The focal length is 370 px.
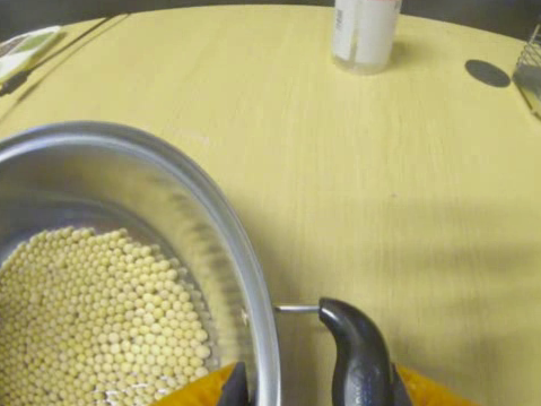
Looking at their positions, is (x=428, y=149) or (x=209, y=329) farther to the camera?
(x=428, y=149)

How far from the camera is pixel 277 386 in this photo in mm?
113

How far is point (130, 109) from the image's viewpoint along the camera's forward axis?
0.325 metres

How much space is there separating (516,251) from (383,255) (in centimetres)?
10.3

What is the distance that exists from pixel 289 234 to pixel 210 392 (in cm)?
13.8

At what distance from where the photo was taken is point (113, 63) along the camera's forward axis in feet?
1.258

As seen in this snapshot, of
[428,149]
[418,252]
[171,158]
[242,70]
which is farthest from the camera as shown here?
[242,70]

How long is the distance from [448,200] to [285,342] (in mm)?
163

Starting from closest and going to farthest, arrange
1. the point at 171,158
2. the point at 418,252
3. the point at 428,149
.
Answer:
the point at 171,158 → the point at 418,252 → the point at 428,149

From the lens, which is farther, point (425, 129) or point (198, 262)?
point (425, 129)

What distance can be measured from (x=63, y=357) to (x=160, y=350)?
2.84 inches

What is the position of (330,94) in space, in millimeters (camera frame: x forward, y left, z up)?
(319, -53, 115)

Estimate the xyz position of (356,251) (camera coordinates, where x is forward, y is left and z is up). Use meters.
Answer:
(0.224, -0.054, -0.035)

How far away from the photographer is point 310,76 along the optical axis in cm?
33.8

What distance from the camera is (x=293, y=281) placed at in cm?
21.6

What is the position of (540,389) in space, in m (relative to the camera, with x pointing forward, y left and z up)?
(0.151, -0.166, -0.132)

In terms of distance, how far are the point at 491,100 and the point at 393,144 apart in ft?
0.493

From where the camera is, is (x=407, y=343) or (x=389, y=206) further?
(x=389, y=206)

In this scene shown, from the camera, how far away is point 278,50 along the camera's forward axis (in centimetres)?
37.2

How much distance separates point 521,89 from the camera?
0.316 metres

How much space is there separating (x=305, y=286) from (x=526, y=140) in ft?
0.864

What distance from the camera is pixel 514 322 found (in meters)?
0.183

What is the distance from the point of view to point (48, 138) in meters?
0.182
